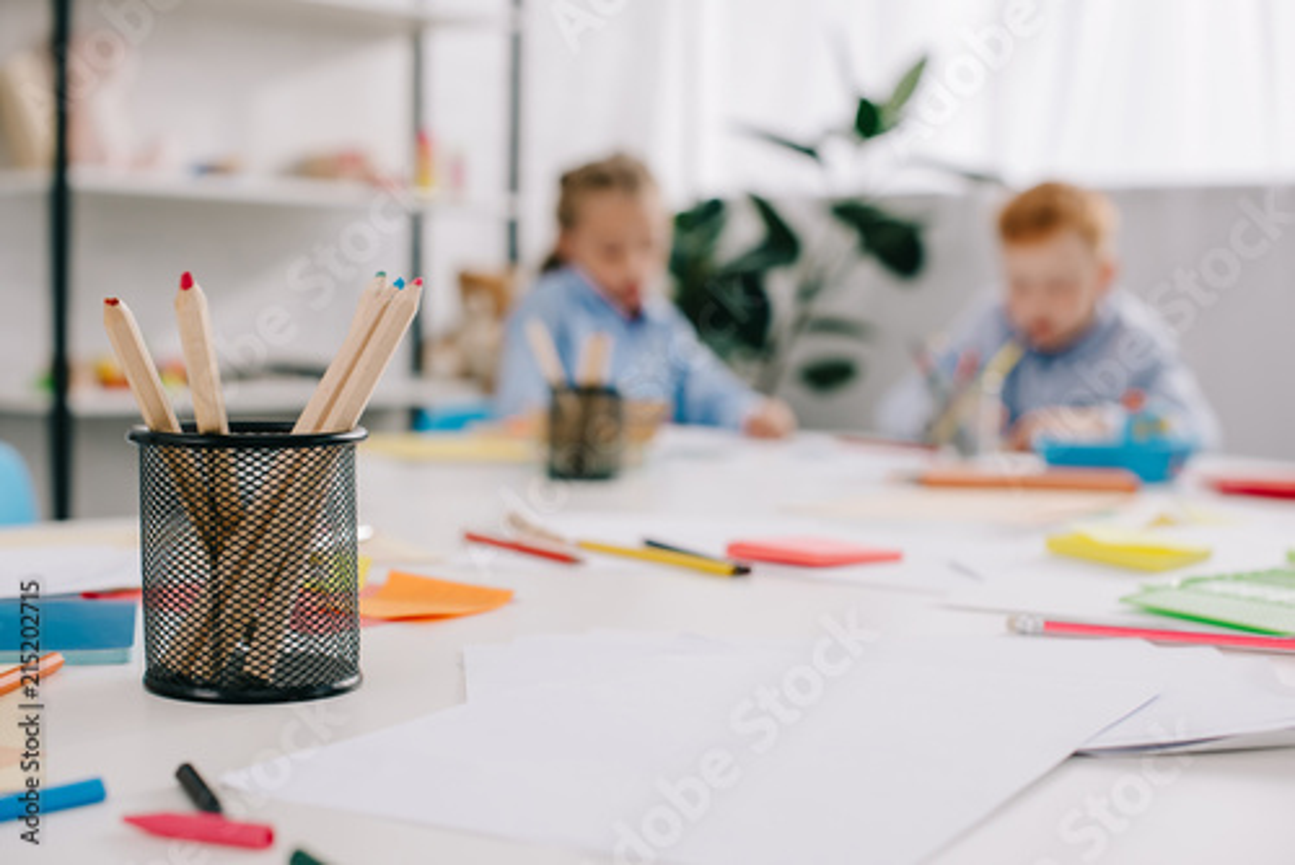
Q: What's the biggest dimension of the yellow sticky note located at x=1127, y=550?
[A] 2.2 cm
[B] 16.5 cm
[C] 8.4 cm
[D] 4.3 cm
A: C
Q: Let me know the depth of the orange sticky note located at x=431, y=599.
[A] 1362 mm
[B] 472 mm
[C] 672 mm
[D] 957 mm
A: D
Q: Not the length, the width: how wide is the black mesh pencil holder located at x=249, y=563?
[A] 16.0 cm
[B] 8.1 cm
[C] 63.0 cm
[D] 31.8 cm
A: B
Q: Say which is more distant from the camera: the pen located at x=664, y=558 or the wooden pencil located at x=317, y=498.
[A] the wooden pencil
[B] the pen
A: B
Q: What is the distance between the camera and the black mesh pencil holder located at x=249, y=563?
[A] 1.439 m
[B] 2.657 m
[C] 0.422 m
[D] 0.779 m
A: D
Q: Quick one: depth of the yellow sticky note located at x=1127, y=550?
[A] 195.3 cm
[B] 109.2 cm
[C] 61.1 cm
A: B
